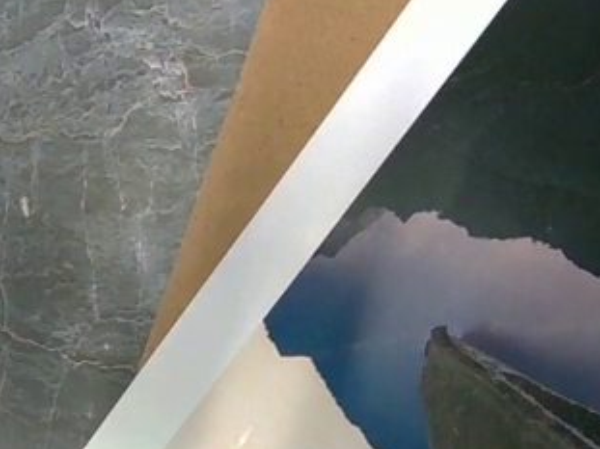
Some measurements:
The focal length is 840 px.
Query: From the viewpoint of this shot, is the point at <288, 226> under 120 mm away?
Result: No.
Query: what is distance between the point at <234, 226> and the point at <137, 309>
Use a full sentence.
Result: The 3D distance between the point at <234, 226> and the point at <137, 309> comes to 33 mm.
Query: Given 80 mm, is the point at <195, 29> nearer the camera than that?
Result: No.
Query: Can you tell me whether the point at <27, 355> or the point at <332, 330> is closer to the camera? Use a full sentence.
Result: When the point at <27, 355> and the point at <332, 330> are compared by distance to the camera, the closer is the point at <332, 330>.
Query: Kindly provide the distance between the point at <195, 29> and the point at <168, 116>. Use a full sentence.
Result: The vector from the point at <195, 29> to the point at <168, 116> has a length of 21 mm.
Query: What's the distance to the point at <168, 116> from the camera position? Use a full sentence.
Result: The point at <168, 116> appears at a camera distance of 194 mm.
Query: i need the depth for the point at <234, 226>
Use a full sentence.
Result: Seen from the camera, the point at <234, 226> lies at a depth of 179 mm.
